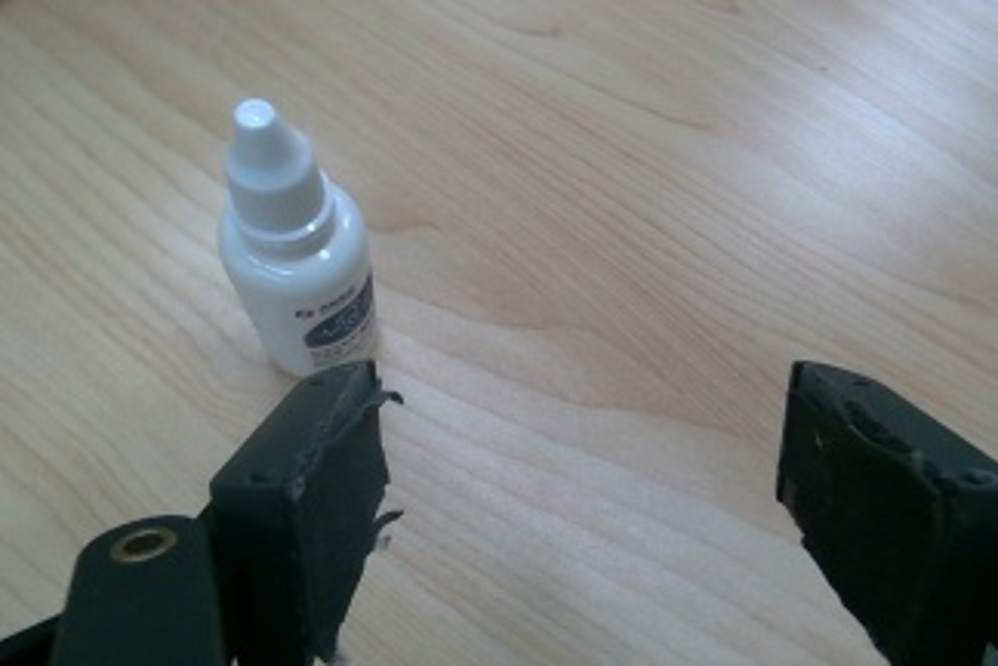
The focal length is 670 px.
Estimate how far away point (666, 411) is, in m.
0.191
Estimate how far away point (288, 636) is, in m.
0.070
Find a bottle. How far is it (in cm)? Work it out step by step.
Pixel: (297, 260)
Endpoints: (227, 267), (354, 204)
Size in pixels = √((354 − 227)² + (267 − 204)²) = 142 px
Actual size ≈ 2.9 cm
Distance = focal length × actual size / size in pixels = 670 × 2.9 / 142 = 13.7 cm
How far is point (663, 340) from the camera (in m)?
0.200
